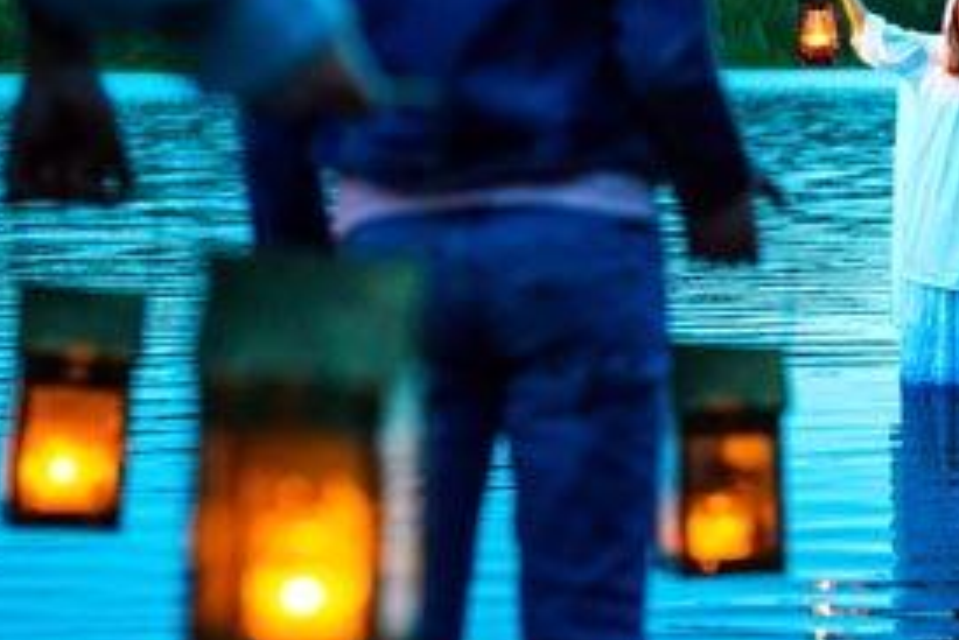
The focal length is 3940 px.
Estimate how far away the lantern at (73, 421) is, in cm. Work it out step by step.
Edges: (83, 287), (61, 526)
True span ≈ 25.7 cm
Span in pixels = sqrt((83 - 61)^2 + (526 - 287)^2) = 240 px
Depth = focal length * true span / span in pixels = 3940 * 25.7 / 240 = 421.9 cm
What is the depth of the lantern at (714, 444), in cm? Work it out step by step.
Edges: (723, 343), (722, 574)
True span ≈ 26.4 cm
Span in pixels = sqrt((723 - 722)^2 + (574 - 343)^2) = 231 px
Depth = focal length * true span / span in pixels = 3940 * 26.4 / 231 = 450.3 cm
